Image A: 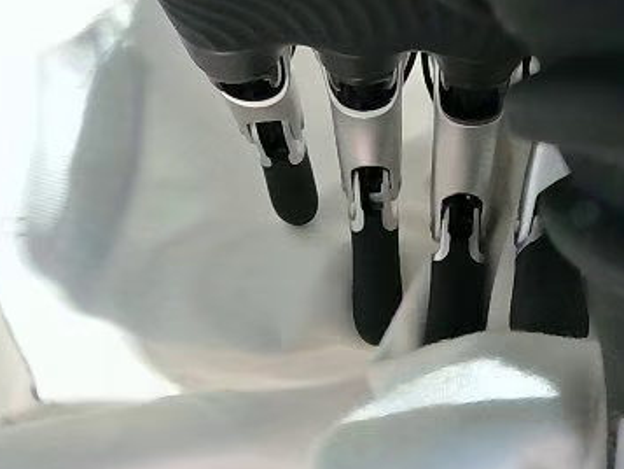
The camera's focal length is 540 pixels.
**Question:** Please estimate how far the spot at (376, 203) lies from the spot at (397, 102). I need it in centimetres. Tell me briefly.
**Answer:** Straight line: 2.5 cm.

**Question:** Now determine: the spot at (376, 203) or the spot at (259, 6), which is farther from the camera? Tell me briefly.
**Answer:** The spot at (376, 203) is further.

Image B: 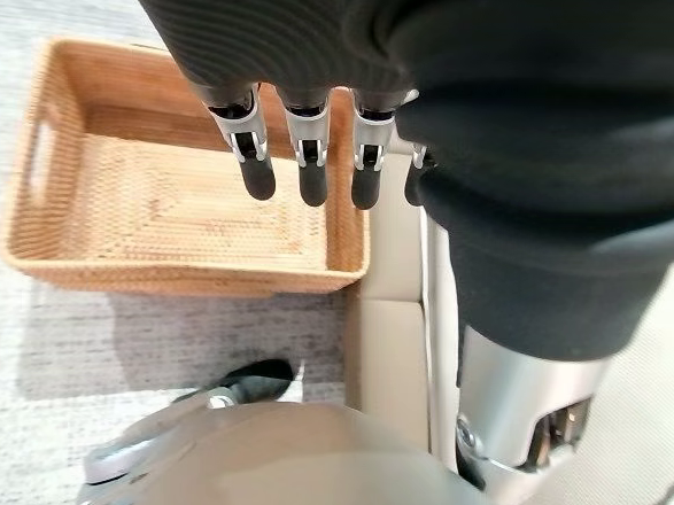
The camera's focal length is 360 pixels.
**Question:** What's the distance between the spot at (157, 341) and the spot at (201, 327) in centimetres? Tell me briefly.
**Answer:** Best guess: 6.8 cm.

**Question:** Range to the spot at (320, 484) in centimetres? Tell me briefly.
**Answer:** 6.0 cm from the camera.

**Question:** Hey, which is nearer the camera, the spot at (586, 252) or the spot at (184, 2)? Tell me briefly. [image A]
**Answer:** That's the spot at (586, 252).

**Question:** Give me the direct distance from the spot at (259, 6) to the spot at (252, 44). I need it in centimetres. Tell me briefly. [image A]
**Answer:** Best guess: 1.2 cm.

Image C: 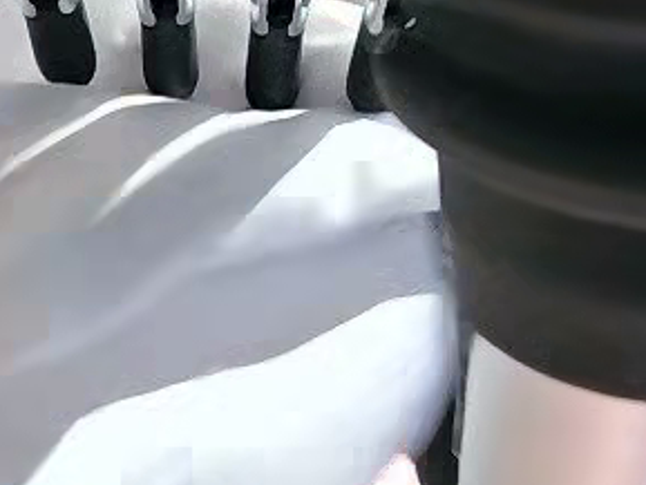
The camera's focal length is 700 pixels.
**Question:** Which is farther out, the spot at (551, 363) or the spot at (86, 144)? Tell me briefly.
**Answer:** It's the spot at (86, 144).

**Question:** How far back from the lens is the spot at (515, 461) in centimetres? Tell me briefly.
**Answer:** The depth is 7.8 cm.

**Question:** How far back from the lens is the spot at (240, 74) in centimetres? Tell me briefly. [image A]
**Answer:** 12.3 cm from the camera.

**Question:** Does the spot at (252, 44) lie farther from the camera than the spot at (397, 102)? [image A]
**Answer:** No.

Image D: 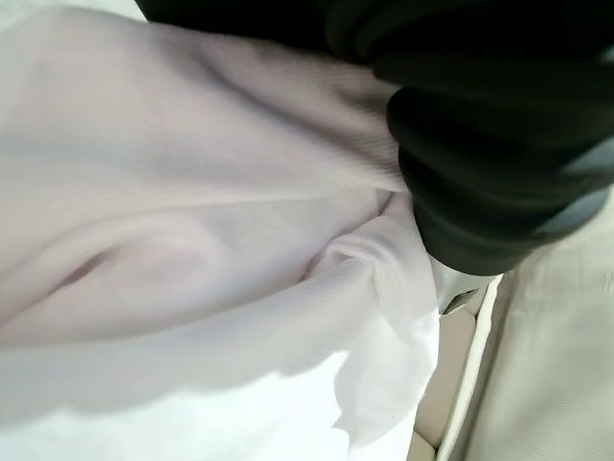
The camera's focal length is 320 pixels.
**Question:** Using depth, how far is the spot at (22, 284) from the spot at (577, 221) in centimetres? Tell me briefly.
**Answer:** roughly 13.7 cm

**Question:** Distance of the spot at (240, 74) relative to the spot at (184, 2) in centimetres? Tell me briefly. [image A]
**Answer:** Just about 2.9 cm.

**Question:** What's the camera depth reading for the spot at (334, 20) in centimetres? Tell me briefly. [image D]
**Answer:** Depth: 5.8 cm.

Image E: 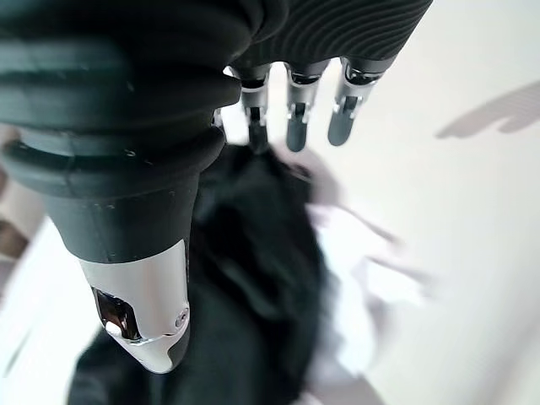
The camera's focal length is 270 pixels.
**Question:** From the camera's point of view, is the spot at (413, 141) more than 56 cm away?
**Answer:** No.

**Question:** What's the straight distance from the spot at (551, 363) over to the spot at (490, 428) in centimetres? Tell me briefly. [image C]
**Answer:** Looks like 1.5 cm.

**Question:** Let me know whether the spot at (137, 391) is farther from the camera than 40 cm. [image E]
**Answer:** No.

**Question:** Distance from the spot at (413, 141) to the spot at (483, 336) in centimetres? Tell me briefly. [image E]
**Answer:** Around 18.1 cm, point to point.

